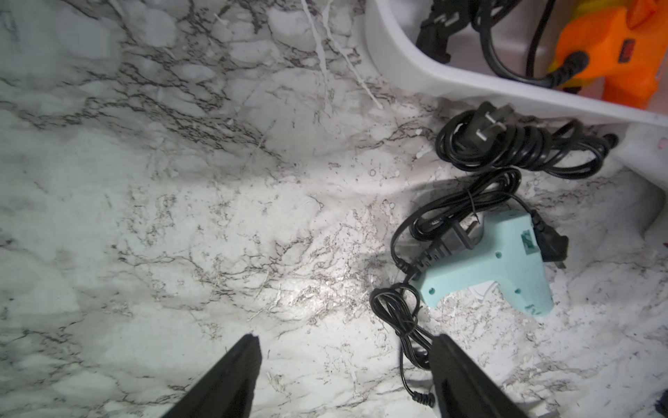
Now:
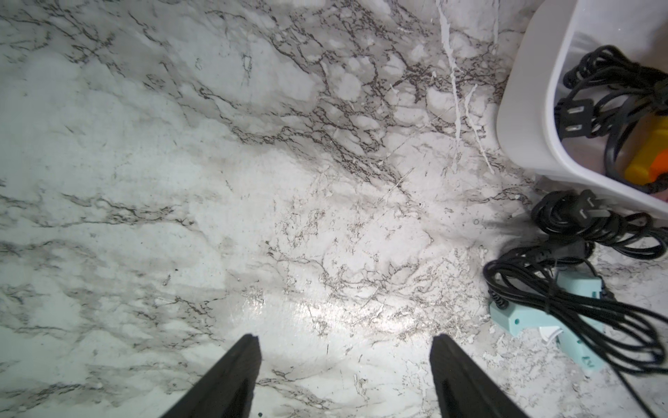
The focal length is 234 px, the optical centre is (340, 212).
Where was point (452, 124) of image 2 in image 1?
[312, 53]
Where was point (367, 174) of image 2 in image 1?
[217, 139]
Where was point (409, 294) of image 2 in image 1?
[308, 273]
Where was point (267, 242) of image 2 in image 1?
[114, 247]
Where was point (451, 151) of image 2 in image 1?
[319, 89]
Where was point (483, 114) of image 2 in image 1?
[351, 32]
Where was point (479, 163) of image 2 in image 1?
[360, 98]
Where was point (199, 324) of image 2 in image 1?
[63, 354]
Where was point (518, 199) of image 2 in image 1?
[420, 134]
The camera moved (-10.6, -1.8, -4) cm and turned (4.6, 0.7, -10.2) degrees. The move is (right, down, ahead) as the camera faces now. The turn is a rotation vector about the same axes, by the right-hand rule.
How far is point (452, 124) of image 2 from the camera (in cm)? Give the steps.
Same point in image 1: (312, 53)
Lens distortion: small, but non-square pixels can throw off triangulation
Estimated depth ≈ 21.3 cm
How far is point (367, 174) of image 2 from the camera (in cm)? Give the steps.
Same point in image 1: (217, 139)
Lens distortion: small
With the camera's turn undone = (217, 139) rotated by (-4.6, -0.7, 10.2) degrees = (229, 138)
Disparity in x = 229 − 367 = -138 px
Pixels from centre = 229 − 340 = -111 px
Depth = (focal length × move right − pixels from centre × move ahead) / disparity = (234 × (-10.6) − (-111) × (-4)) / (-138) = (-2480.4 − 444) / (-138) = -2924.4 / (-138) = 21.2 cm
